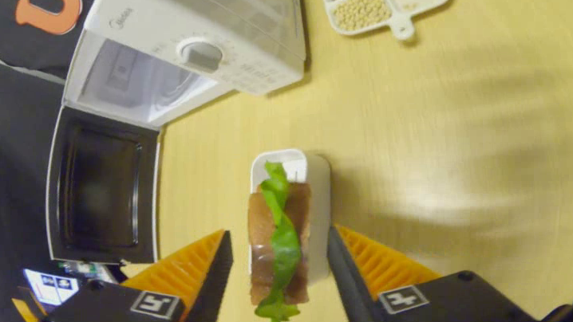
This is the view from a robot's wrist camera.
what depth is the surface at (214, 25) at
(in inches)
7.0 inches from the camera.
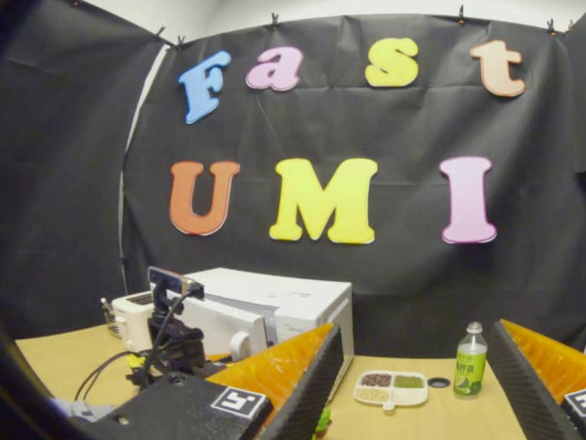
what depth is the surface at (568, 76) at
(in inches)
24.8 inches from the camera.
